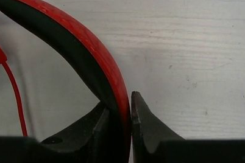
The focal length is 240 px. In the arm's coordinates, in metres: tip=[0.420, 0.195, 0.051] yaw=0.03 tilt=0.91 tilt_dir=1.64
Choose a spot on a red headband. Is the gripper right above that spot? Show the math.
Red headband: pixel (61, 22)
Where the gripper would land: (123, 98)
Offset right in the image ≈ -0.025 m
Offset up in the image ≈ 0.037 m
Image right, in the arm's axes = (cos(yaw), sin(yaw)) = (cos(0.03), sin(0.03)) = (1.000, 0.030)
Image up, in the arm's axes = (-sin(yaw), cos(yaw)) = (-0.030, 1.000)
Move = offset right × image right + offset up × image up = -0.025 × (1.000, 0.030) + 0.037 × (-0.030, 1.000) = (-0.026, 0.036) m
Goal = tip + move = (0.420, 0.195) + (-0.026, 0.036) = (0.394, 0.231) m
Distance to move = √((-0.026)² + 0.036²) = 0.044 m
Lined up (within 0.02 m)? 0.044 ≥ 0.02, so no
